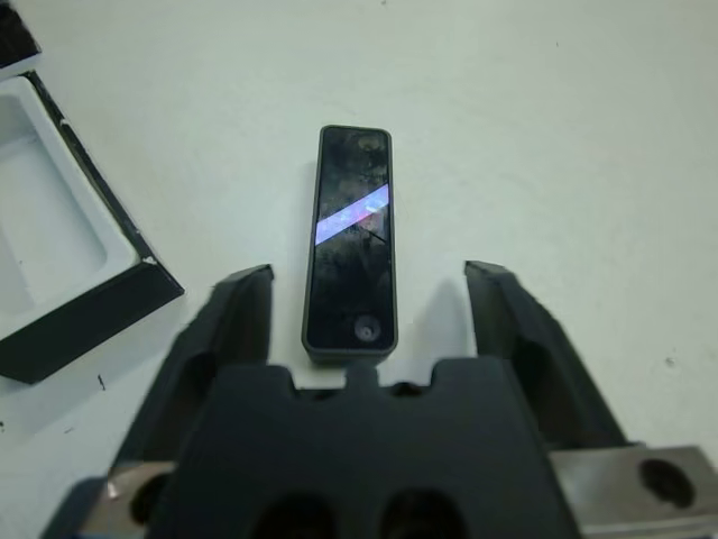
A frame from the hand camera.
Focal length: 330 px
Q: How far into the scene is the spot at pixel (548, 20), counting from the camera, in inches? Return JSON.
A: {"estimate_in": 9}
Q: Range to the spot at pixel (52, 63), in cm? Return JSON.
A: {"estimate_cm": 15}
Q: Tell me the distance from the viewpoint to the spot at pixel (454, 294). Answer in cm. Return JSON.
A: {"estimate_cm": 12}
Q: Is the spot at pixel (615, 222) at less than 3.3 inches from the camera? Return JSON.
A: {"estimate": false}
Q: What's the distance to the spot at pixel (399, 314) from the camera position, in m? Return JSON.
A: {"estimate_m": 0.12}
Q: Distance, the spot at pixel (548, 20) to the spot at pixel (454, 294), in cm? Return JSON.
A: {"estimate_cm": 23}
